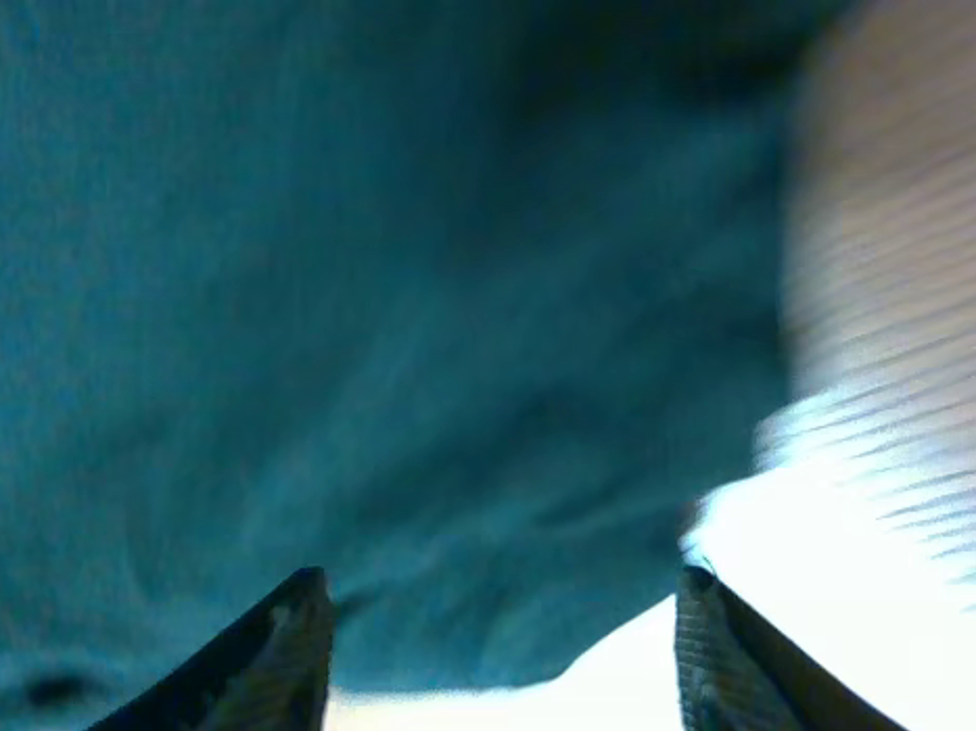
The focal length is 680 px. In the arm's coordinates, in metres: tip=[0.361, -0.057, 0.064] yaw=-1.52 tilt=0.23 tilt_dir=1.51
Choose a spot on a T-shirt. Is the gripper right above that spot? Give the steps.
T-shirt: pixel (310, 264)
Spot straight below the gripper: (575, 397)
Offset right in the image ≈ -0.067 m
Offset up in the image ≈ 0.028 m
Image right, in the arm's axes = (cos(yaw), sin(yaw)) = (cos(-1.52), sin(-1.52)) = (0.051, -0.999)
Image up, in the arm's axes = (-sin(yaw), cos(yaw)) = (0.999, 0.051)
Move = offset right * image right + offset up * image up = -0.067 * (0.051, -0.999) + 0.028 * (0.999, 0.051) = (0.025, 0.068) m
Goal = tip + move = (0.361, -0.057) + (0.025, 0.068) = (0.386, 0.011) m
Distance to move = sqrt(0.025^2 + 0.068^2) = 0.072 m
Lined up (within 0.02 m)? 0.072 >= 0.02, so no
